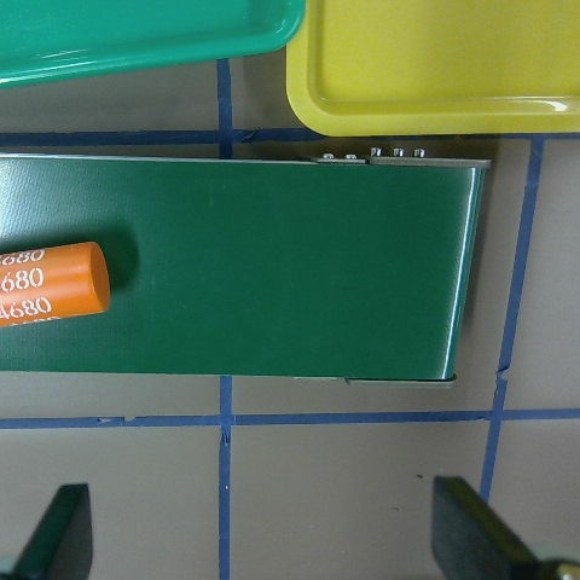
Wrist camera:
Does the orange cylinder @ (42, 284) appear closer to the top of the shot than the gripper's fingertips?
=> Yes.
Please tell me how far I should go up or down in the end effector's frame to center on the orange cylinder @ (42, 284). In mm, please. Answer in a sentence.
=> The vertical component of the orange cylinder @ (42, 284)'s offset from the gripper axis, in the wrist image, is 40 millimetres up.
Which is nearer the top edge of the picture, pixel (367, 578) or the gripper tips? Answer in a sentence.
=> The gripper tips are closer to the top edge than pixel (367, 578).
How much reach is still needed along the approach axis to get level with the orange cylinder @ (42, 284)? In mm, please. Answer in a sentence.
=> The orange cylinder @ (42, 284) lies ahead of the gripper tips, along the gripper axis, by 197 millimetres.
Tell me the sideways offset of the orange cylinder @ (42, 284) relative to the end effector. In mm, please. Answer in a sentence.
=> I need to move sideways to line up with the orange cylinder @ (42, 284), and the move is 121 millimetres to the left.
